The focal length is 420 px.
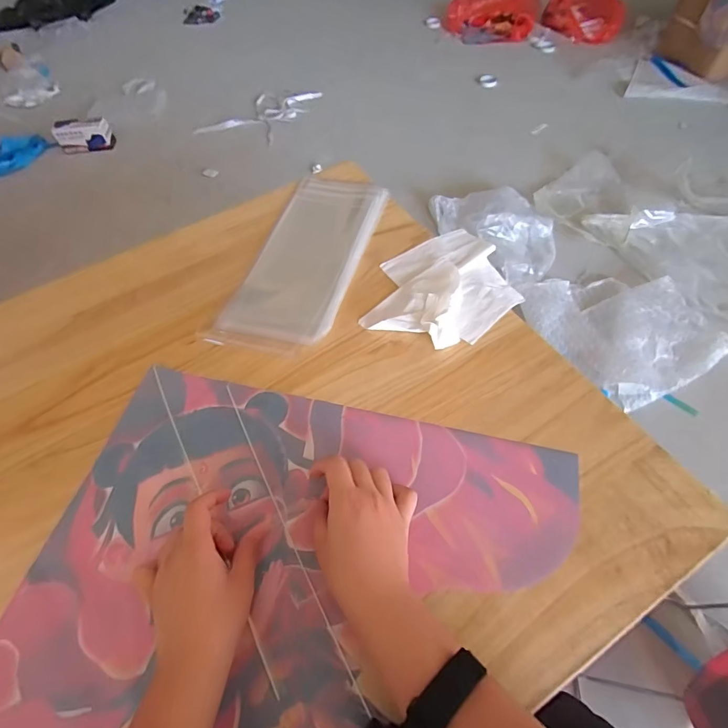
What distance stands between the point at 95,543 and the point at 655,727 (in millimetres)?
870

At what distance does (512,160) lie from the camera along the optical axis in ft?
5.202

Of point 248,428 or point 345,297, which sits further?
point 345,297

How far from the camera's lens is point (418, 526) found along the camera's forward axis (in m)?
0.424

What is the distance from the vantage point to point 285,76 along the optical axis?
1944 millimetres

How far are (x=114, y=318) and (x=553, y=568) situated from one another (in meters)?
0.623

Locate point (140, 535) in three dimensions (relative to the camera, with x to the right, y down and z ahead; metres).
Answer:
(-0.233, 0.179, 0.433)

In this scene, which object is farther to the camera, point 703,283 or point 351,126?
point 351,126

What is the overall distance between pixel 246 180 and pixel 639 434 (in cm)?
154.4

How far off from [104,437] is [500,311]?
0.523 metres

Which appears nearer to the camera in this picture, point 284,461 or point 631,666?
point 284,461

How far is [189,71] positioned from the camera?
195.4 cm

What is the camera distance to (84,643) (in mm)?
382

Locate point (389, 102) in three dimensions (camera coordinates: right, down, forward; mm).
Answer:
(115, -1164, 1846)

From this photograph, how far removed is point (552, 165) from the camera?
149.2 cm

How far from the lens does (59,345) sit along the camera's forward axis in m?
0.574

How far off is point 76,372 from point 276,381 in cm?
26.8

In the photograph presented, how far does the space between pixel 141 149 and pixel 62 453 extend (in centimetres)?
167.9

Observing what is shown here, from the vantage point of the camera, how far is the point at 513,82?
173.6 cm

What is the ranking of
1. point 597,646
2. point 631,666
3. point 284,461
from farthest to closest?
point 631,666 → point 284,461 → point 597,646

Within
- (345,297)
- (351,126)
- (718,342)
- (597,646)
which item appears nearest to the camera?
(597,646)

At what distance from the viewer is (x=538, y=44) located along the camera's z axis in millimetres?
1831

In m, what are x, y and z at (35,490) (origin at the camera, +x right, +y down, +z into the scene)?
(-0.367, 0.142, 0.465)
